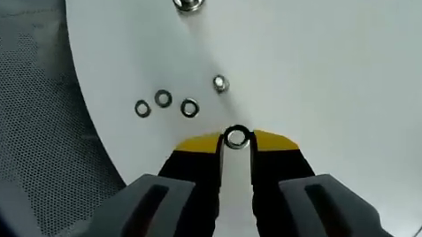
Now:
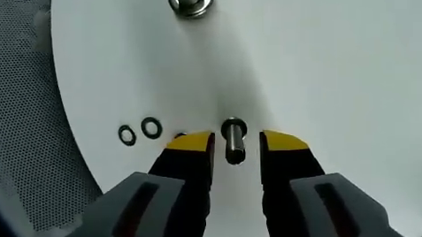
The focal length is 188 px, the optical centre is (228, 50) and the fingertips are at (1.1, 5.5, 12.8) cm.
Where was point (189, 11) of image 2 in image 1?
[187, 7]
